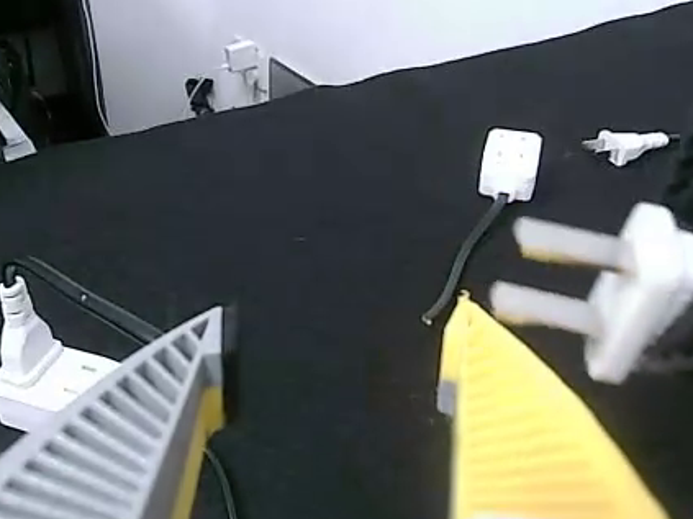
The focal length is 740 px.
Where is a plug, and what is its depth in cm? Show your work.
Location: (656, 264)
Endpoints: (575, 331), (656, 204)
Apparent span = √((656 − 575)² + (331 − 204)²) = 151 px
True span ≈ 2.1 cm
Distance = focal length × true span / apparent span = 740 × 2.1 / 151 = 10.3 cm
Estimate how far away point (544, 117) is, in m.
0.48
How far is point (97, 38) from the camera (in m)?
1.42
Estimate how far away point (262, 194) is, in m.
0.41
